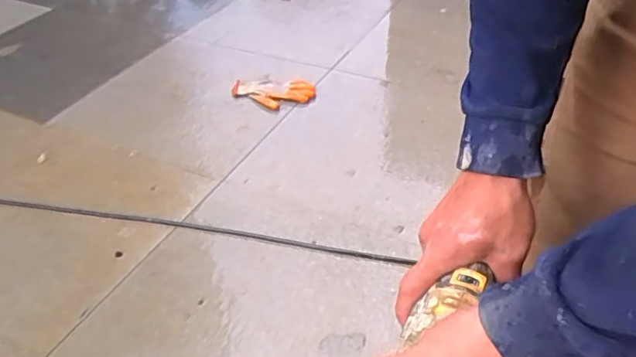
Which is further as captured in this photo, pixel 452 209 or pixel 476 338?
pixel 452 209

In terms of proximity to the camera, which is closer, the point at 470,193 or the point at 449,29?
the point at 470,193

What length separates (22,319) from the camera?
1.044 m

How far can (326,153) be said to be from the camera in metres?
1.381

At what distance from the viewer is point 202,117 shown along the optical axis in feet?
4.902

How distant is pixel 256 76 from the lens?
1.656 m

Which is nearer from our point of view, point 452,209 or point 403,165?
point 452,209

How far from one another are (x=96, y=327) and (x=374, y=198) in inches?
24.62

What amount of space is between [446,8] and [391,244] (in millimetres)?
1027

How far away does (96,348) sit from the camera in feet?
3.241

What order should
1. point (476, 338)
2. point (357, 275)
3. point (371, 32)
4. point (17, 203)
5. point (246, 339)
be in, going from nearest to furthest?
point (476, 338) < point (246, 339) < point (357, 275) < point (17, 203) < point (371, 32)

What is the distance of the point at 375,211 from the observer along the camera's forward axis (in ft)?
4.049

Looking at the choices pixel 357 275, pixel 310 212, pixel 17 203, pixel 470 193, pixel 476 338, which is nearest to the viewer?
pixel 476 338

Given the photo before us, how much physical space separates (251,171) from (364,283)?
0.420 meters

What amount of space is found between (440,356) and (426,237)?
0.350ft

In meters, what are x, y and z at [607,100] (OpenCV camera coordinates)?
(0.254, -0.068, 0.494)

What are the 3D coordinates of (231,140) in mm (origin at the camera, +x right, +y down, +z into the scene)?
(-219, -97, 1429)

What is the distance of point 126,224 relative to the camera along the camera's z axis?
48.64 inches

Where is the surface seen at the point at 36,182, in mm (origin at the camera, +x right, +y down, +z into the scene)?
(-694, 10, 1388)

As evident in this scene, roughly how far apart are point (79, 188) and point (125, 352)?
0.520m

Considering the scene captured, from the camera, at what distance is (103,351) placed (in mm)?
981

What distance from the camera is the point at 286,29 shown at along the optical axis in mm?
1887

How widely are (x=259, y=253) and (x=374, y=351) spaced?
1.044ft
